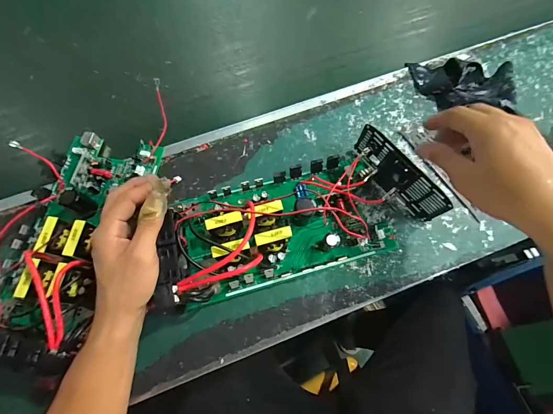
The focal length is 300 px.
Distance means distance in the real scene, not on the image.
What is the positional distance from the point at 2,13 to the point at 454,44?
1.240 meters

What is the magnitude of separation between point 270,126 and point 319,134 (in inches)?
2.74

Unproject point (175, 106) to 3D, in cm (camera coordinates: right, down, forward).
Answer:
(-14.9, -14.8, 43.4)

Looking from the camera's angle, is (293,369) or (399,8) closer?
(399,8)

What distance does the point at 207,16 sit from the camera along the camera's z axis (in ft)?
1.617

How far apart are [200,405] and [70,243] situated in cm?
35.2

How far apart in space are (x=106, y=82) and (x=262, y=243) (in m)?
0.349

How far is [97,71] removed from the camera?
1.461 ft

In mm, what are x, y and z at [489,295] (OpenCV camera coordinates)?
(623, 258, 866)

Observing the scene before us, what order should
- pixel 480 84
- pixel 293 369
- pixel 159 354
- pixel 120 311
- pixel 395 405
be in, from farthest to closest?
pixel 293 369 → pixel 395 405 → pixel 480 84 → pixel 159 354 → pixel 120 311

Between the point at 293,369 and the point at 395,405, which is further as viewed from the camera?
the point at 293,369

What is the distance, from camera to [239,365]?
54.4 cm

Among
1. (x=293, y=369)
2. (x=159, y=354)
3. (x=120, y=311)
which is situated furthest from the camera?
(x=293, y=369)

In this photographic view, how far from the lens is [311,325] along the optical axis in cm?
33.9

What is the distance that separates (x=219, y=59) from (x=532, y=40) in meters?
0.494

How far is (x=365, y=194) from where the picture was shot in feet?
1.272

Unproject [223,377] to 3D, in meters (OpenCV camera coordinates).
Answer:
(-0.095, 0.304, 0.526)

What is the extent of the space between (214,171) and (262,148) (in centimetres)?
7.3

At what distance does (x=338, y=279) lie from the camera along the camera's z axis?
354mm

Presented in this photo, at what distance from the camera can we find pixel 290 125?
0.421 metres

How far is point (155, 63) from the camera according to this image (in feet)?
1.504

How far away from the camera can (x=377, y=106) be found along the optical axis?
1.407 feet
